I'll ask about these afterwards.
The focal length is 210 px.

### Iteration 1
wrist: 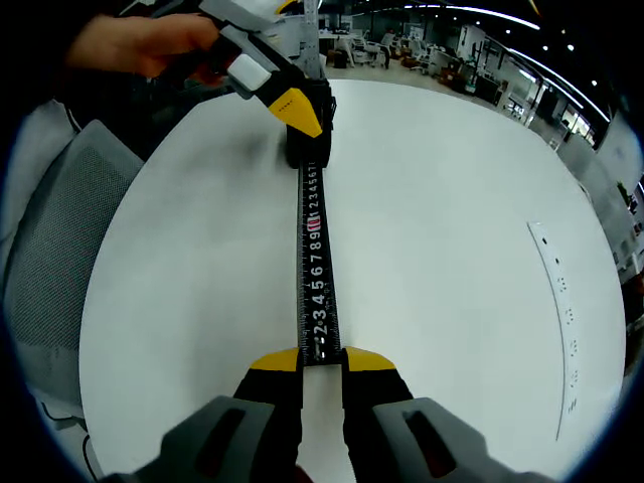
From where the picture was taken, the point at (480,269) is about one hundred fifty-five millimetres away.
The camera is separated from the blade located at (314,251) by one hundred forty-two millimetres.
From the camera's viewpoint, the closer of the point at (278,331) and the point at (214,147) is the point at (278,331).

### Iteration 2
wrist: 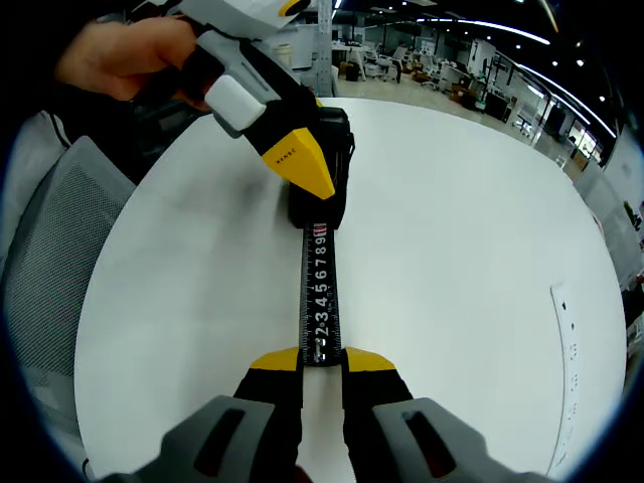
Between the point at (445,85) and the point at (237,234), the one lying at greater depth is the point at (445,85).
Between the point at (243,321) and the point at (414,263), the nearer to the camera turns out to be the point at (243,321).
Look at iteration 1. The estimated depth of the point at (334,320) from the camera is one hundred twenty millimetres.
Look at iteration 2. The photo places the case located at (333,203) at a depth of one hundred fifty-five millimetres.
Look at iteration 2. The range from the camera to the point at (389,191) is two hundred six millimetres.
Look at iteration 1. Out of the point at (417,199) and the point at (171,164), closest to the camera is the point at (417,199).
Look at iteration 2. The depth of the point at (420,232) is one hundred seventy-eight millimetres.
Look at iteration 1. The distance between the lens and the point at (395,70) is two thousand nine hundred forty-nine millimetres.
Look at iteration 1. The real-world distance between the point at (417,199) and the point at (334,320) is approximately one hundred forty-three millimetres.
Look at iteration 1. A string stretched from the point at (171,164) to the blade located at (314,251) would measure two hundred seventy-seven millimetres.
